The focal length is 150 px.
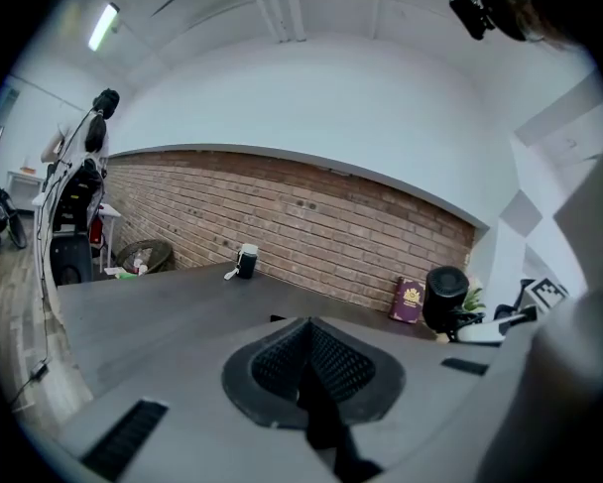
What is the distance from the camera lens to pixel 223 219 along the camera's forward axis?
2.952 feet

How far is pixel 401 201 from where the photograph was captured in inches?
28.85

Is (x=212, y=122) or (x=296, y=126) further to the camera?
(x=212, y=122)

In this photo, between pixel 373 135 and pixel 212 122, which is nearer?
pixel 373 135

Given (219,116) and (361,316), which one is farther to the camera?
(219,116)

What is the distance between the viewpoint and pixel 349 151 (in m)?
0.654

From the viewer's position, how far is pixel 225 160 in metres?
0.918

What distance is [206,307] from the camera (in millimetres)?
363

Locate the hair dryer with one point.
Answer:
(444, 298)

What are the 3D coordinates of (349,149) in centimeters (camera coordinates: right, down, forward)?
(23.7, -46.1, 65.4)

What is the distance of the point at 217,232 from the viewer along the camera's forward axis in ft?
2.966

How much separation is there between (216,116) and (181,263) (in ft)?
3.617

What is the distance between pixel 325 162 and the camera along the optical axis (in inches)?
27.84

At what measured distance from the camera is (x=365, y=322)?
556 millimetres

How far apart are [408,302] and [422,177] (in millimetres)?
648

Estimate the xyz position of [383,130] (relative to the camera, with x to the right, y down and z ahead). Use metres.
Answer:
(0.432, -0.594, 0.624)

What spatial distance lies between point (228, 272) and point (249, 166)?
0.671 meters

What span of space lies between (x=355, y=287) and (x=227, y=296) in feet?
2.032
